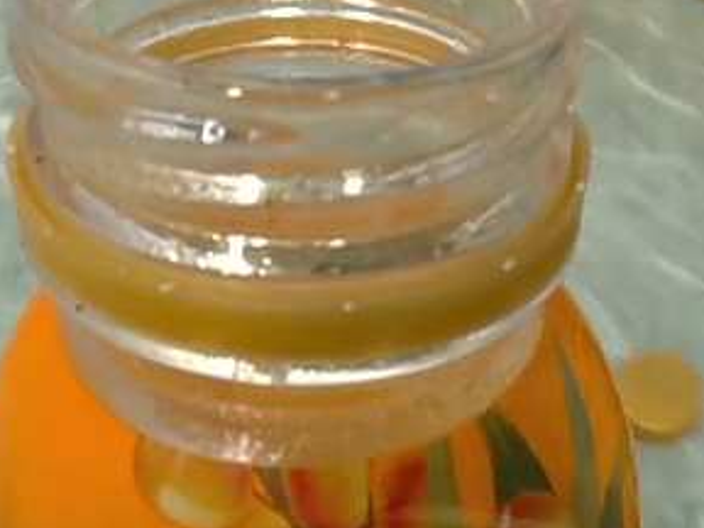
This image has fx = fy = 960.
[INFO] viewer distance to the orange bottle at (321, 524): 62 millimetres
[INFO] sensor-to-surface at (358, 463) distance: 61 millimetres
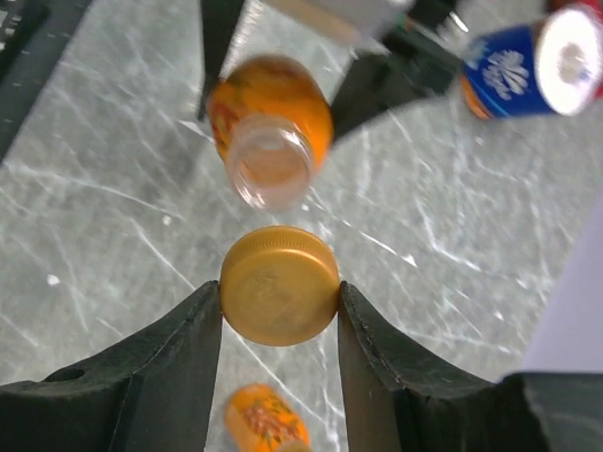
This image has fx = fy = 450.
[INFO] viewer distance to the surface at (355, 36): 130 millimetres
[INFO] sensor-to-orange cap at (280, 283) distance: 138 millimetres
